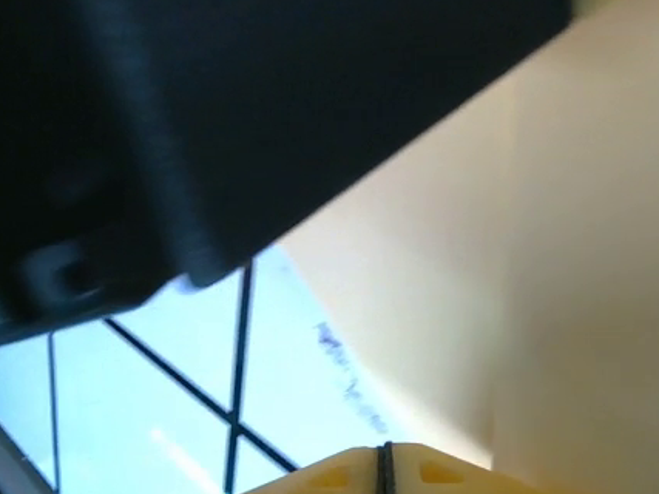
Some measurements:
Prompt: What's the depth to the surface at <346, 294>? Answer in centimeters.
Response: 12 centimeters.

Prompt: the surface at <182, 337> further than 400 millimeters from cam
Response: No.

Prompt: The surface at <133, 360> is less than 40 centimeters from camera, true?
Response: Yes.

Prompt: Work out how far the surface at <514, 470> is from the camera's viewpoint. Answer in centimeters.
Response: 10 centimeters.

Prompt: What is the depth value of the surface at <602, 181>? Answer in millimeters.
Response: 78 millimeters.

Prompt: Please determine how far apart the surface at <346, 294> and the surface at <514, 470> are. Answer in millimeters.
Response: 43 millimeters.

